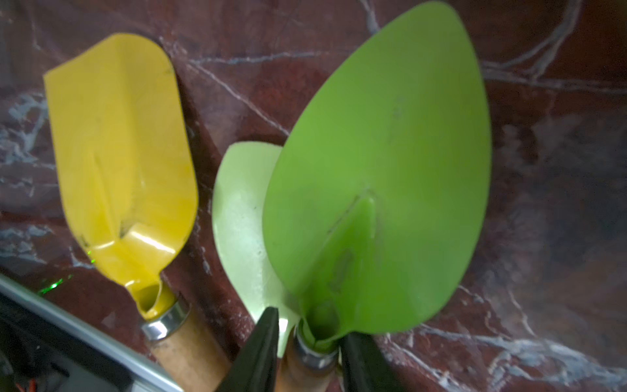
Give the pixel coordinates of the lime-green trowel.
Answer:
(377,189)

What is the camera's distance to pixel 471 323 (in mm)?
97

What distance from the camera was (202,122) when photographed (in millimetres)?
96

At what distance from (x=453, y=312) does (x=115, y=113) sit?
0.518ft

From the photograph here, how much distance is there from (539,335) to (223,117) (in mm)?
159

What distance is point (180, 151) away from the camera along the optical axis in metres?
0.088

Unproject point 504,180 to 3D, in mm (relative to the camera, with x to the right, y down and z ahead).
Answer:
(72, -4, 80)

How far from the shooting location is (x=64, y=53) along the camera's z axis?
3.93 inches

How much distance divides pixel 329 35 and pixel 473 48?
4.8cm

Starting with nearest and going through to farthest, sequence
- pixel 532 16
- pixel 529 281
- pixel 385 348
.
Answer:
pixel 532 16, pixel 529 281, pixel 385 348

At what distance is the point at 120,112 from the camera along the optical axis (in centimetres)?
8.2

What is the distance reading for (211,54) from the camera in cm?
8.8

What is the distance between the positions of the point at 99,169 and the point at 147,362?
132 mm

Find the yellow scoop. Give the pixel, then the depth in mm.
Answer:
[119,153], 82 mm

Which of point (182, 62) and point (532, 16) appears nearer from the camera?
point (532, 16)

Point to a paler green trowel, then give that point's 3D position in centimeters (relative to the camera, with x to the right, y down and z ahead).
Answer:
[241, 220], at (-3.0, 1.2, 9.9)

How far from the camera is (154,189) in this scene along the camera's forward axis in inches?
3.23

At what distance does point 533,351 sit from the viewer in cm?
9.5

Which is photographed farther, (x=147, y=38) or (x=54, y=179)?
(x=54, y=179)

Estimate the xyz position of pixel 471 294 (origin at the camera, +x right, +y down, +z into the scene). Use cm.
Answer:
(7.0, 4.0, 9.4)
